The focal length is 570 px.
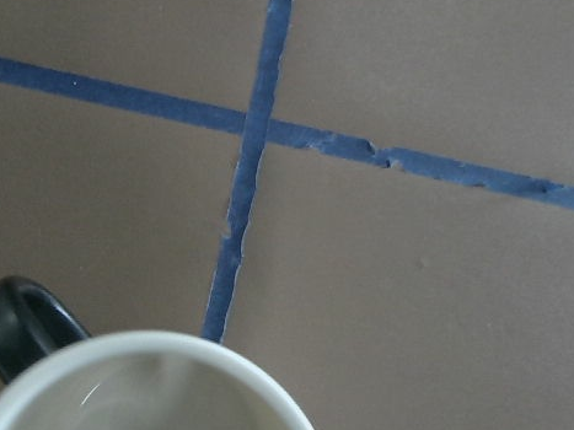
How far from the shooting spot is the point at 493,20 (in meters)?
0.26

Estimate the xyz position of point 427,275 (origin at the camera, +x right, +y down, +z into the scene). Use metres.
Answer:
(0.058, 0.025, 0.240)

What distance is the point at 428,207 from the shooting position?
0.796ft

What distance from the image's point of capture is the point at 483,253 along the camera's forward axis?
0.803 ft

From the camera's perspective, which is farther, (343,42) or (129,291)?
(343,42)

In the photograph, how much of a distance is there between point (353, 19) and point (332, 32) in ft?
0.04

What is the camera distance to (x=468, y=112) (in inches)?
9.81

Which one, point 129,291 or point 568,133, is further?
point 568,133

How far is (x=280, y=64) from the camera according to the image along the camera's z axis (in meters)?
0.24

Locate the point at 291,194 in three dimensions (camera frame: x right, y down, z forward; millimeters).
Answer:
(2, -8, 234)

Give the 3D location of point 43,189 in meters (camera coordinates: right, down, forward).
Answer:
(-0.095, -0.010, 0.218)

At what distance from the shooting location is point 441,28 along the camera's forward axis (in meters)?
0.25

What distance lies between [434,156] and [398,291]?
0.06 m

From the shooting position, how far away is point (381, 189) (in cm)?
24.0

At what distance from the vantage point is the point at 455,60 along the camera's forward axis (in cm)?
25.0

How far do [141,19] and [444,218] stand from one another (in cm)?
14.8

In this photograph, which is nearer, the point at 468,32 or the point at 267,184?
the point at 267,184

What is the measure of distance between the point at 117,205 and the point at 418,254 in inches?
4.88

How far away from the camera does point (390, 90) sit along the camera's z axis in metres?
0.24

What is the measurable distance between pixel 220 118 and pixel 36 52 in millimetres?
77
